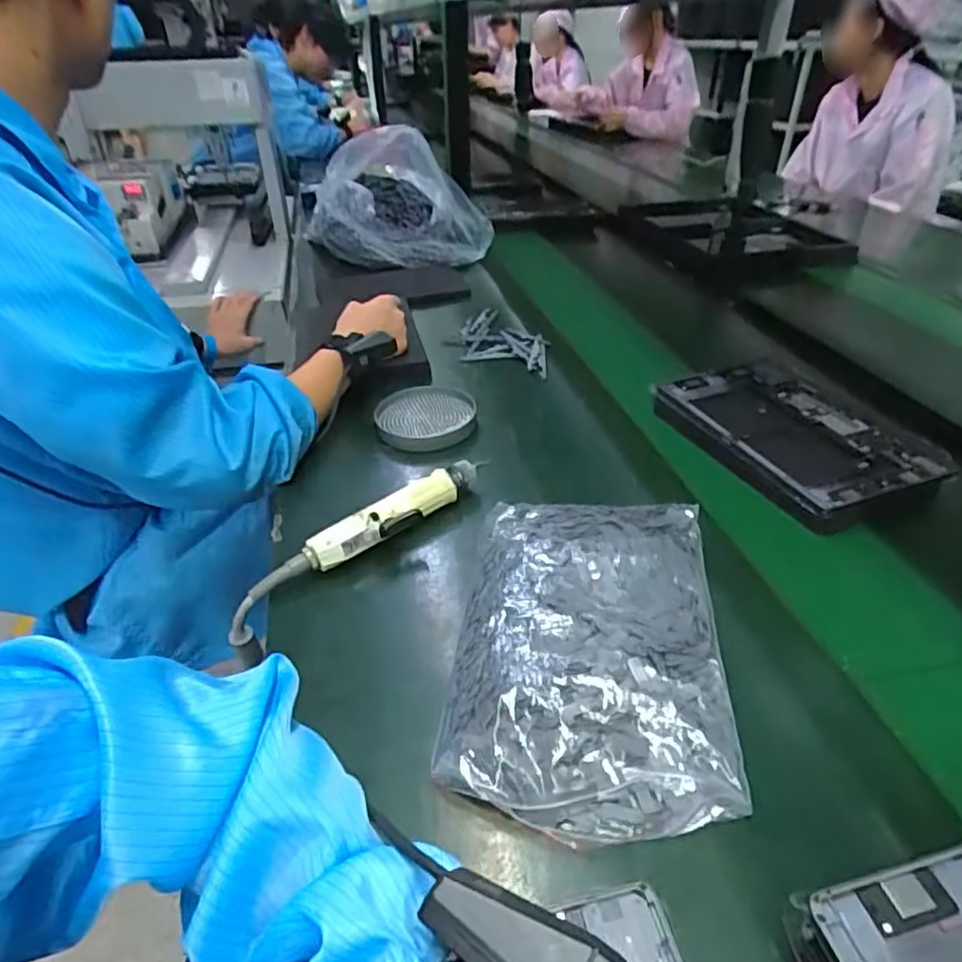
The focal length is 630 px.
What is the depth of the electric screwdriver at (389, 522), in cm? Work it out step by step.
Edges: (309, 560), (477, 467)
Physical size across the view ~ 17.5 cm
Size in the image = sqrt((477 - 309)**2 + (560 - 467)**2) = 192 px
Depth = focal length * physical size / size in the image = 630 * 17.5 / 192 = 57.4 cm
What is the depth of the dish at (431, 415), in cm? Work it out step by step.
Edges: (373, 423), (477, 411)
Physical size across the view ~ 12.0 cm
Size in the image = sqrt((477 - 373)**2 + (423 - 411)**2) = 105 px
Depth = focal length * physical size / size in the image = 630 * 12.0 / 105 = 72.0 cm
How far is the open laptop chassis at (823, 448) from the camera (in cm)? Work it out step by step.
Edges: (661, 384), (907, 504)
Physical size across the view ~ 28.8 cm
Size in the image = sqrt((907 - 661)**2 + (504 - 384)**2) = 274 px
Depth = focal length * physical size / size in the image = 630 * 28.8 / 274 = 66.2 cm
